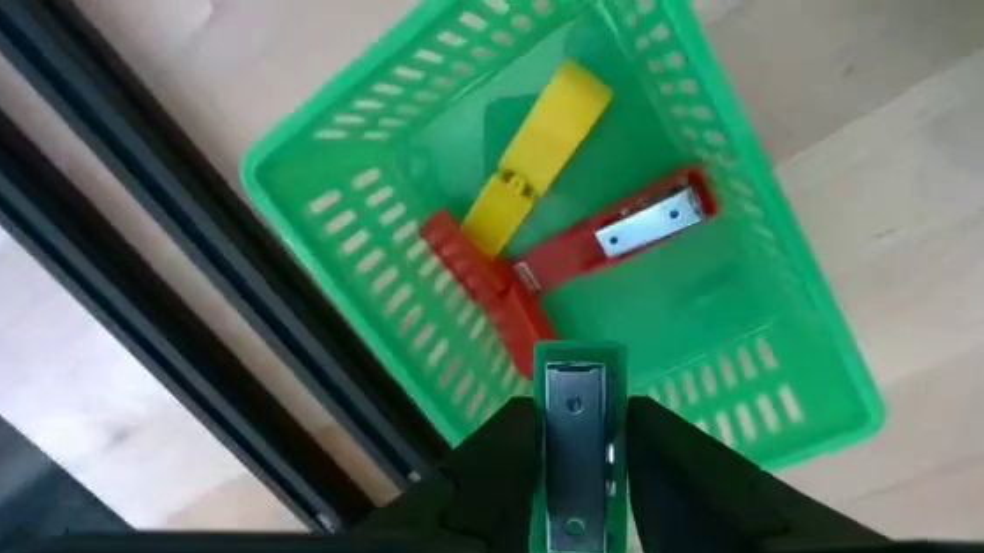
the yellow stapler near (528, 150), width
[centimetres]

~1.8 cm

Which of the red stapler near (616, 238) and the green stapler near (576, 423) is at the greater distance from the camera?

The red stapler

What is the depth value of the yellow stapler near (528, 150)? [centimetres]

~17.4 cm

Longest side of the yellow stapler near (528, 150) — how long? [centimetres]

~6.4 cm

